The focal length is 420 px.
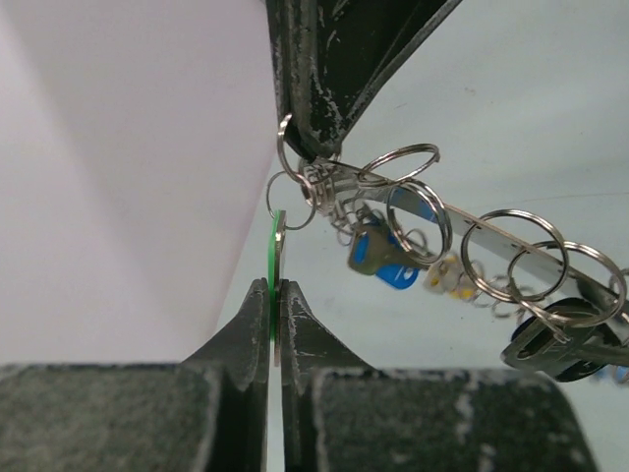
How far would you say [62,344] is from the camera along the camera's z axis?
60.5 cm

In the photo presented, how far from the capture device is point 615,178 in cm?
39.3

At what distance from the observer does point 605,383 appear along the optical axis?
0.339 meters

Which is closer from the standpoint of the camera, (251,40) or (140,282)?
(140,282)

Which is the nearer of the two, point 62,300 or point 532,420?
point 532,420

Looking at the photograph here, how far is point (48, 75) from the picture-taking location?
0.601 meters

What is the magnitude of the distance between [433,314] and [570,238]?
0.148m

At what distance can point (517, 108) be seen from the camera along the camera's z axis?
0.495 meters

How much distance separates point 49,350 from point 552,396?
2.335 ft

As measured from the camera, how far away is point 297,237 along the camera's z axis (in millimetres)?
699

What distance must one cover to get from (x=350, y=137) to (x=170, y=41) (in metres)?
0.364

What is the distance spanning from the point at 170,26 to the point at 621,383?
2.609 ft

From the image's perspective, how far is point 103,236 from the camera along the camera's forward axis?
647 millimetres

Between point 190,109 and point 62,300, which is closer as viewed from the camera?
point 62,300

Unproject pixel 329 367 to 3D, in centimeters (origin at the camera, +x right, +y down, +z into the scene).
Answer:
(0.3, 2.4, 7.8)

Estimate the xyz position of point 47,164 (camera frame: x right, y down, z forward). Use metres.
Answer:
(-0.398, -0.106, 0.598)

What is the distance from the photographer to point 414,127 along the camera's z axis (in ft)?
1.982
